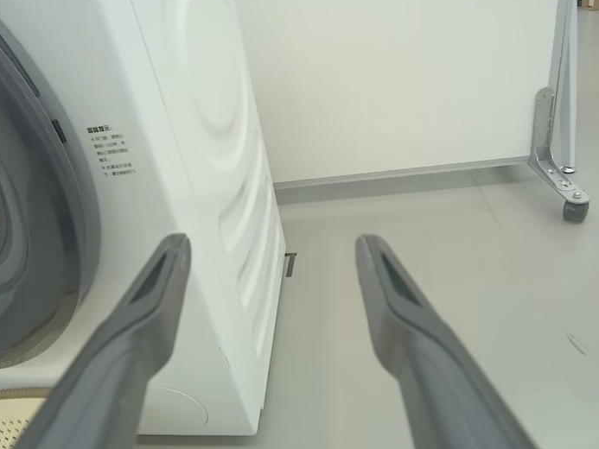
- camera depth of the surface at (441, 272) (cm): 83.6
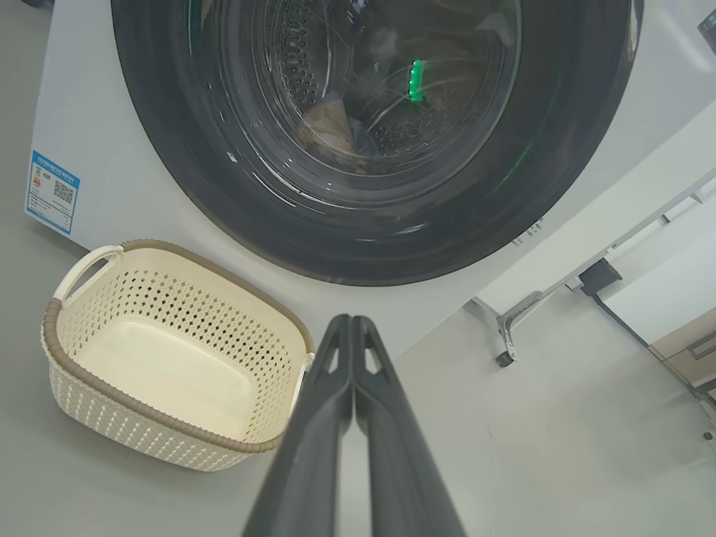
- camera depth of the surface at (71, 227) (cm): 46.9
